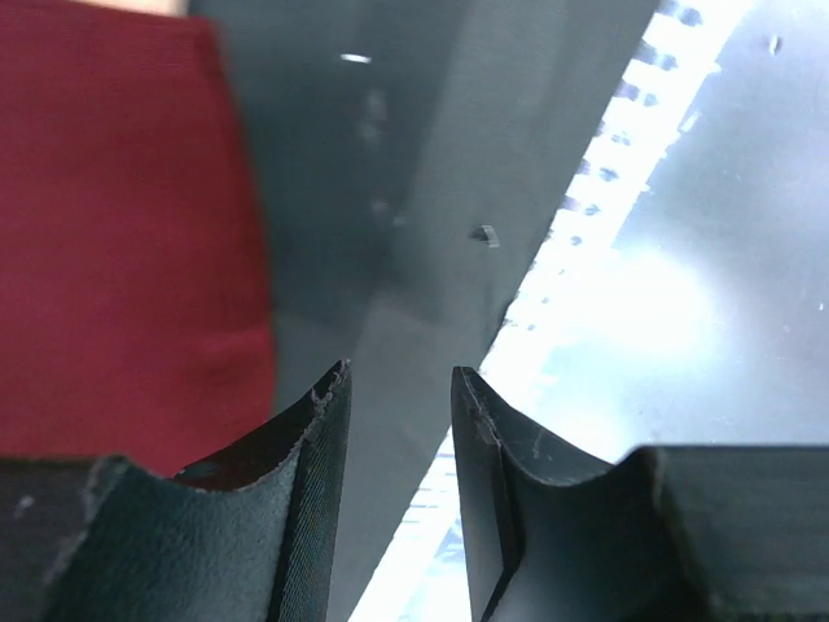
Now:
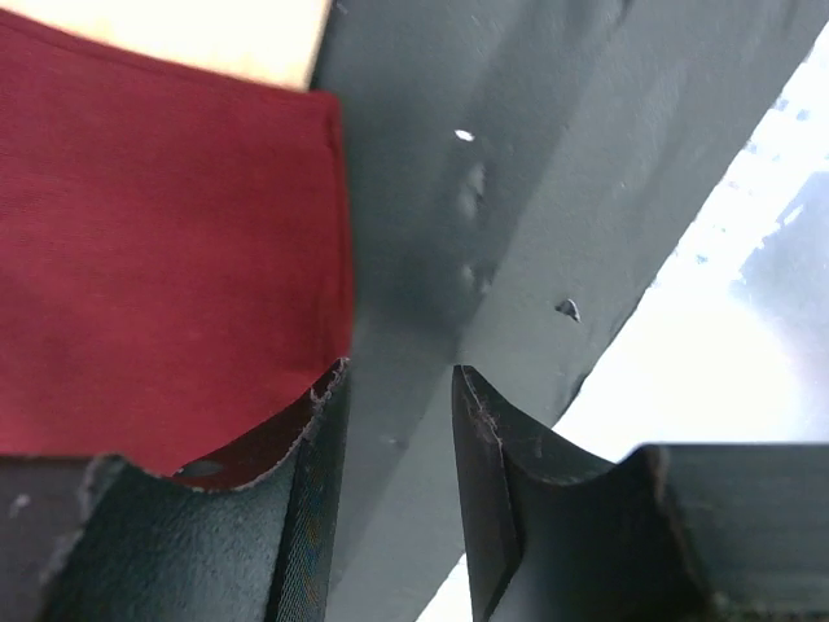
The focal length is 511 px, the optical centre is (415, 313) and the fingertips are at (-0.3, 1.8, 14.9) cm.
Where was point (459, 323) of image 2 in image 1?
[376, 259]
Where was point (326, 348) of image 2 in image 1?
[248, 304]
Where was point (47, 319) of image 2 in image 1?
out of view
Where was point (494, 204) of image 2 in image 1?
[396, 131]
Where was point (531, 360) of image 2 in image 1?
[454, 292]
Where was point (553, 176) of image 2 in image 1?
[452, 97]
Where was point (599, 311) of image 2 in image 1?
[514, 234]
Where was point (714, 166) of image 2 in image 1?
[609, 76]
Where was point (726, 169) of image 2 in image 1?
[619, 78]
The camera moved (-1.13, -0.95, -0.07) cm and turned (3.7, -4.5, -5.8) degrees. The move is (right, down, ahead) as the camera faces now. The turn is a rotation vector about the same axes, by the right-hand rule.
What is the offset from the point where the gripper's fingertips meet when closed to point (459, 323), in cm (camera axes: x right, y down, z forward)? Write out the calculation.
Match in image 1: (376, 259)
Lens distortion: small
Corrected for the turn = (376, 259) rotated by (-3.7, 4.5, 5.8) degrees = (420, 291)
Disparity in x = 420 − 459 = -39 px
Pixels from centre = 420 − 415 = 5 px
Depth = (focal length × move right − pixels from centre × move ahead) / disparity = (511 × (-1.13) − 5 × (-0.07)) / (-39) = (-577.43 − (-0.35)) / (-39) = -577.08 / (-39) = 14.8 cm
Right of the camera = (x − centre x) × depth / focal length = (459 − 415) × 14.8 / 511 = 1.3 cm
Down from the camera = (y − centre y) × depth / focal length = (323 − 313) × 14.8 / 511 = 0.3 cm
From the fingertips = (right, down, depth) − fingertips = (1.3, 0.3, 14.8) − (-0.3, 1.8, 14.9) = (1.6, -1.5, -0.1) cm
Between the fingers? maybe
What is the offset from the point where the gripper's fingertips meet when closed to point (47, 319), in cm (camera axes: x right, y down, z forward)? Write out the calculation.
Match in image 1: out of view, so can't triangulate
Depth ≈ 14.2 cm
Right of the camera ≈ -10.4 cm
Down from the camera ≈ 0.2 cm
From the fingertips = (right, down, depth) − fingertips = (-10.4, 0.2, 14.2) − (-0.3, 1.8, 14.9) = (-10.1, -1.6, -0.7) cm
Between the fingers? no
